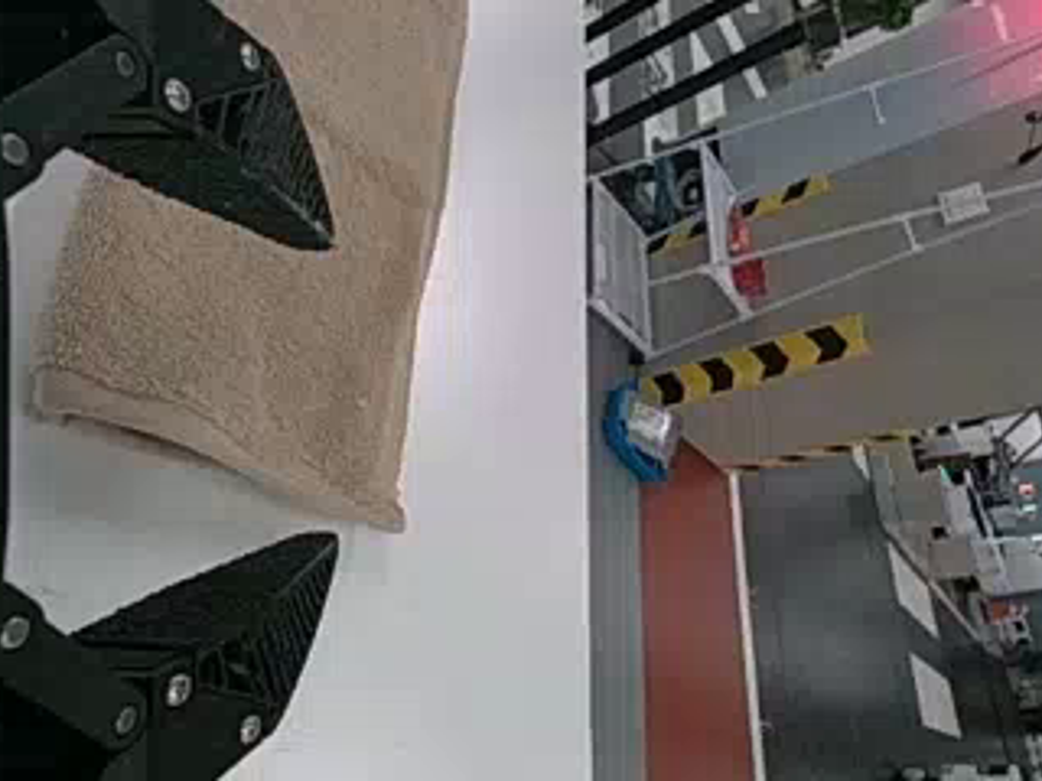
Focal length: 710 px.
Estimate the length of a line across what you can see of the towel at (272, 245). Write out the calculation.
Physical size ≈ 16.5 cm
Endpoints: (72, 220), (427, 265)
Size in the image = sqrt((427 - 72)^2 + (265 - 220)^2) = 358 px
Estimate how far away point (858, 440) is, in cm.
279.4
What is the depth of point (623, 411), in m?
2.27
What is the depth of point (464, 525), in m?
0.39
